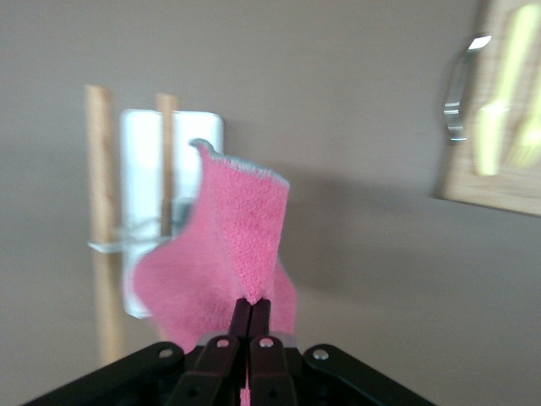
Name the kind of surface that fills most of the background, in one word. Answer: Wall
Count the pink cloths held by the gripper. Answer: The gripper is holding one pink cloth.
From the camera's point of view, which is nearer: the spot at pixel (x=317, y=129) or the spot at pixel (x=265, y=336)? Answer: spot at pixel (x=265, y=336)
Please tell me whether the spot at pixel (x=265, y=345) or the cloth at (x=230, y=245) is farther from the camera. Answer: cloth at (x=230, y=245)
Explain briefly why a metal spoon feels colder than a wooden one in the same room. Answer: Metal conducts heat away from your hand faster than wood does.
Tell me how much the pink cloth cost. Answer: I can't tell the cloth's price from a photo.
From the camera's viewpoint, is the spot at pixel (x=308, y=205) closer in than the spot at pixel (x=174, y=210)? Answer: nope
